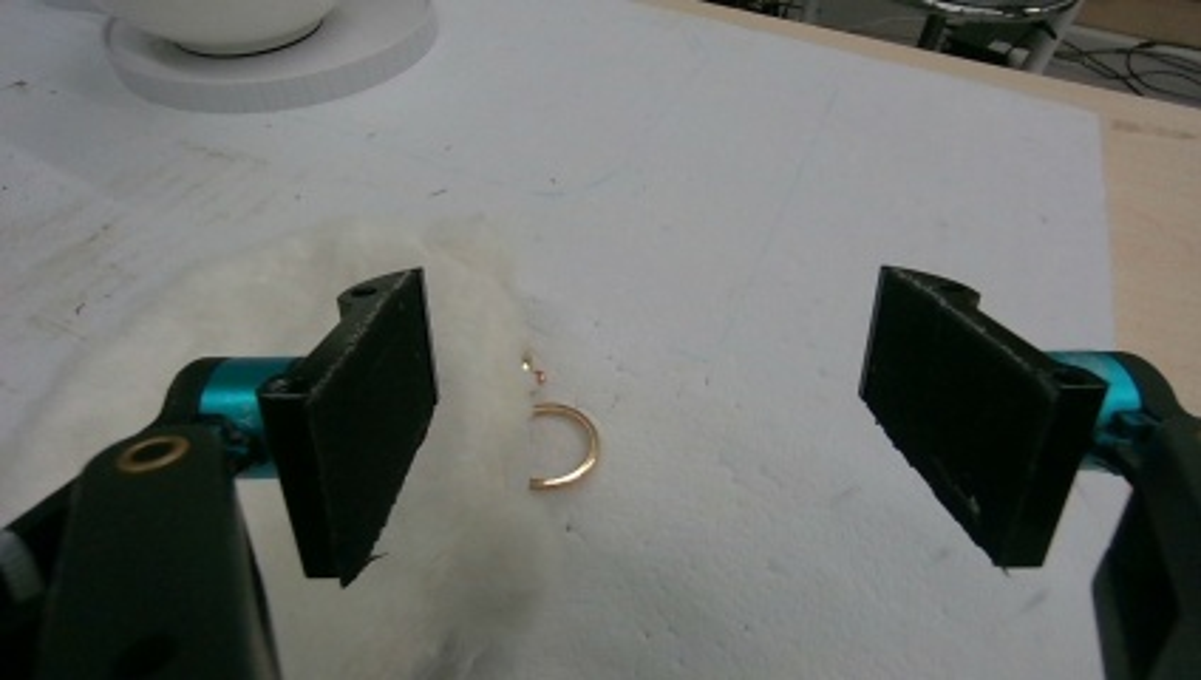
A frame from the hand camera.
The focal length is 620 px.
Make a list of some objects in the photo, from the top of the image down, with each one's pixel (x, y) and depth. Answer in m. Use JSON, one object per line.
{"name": "white round base", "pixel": [363, 43], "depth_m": 0.313}
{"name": "gold ring", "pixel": [545, 409], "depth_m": 0.185}

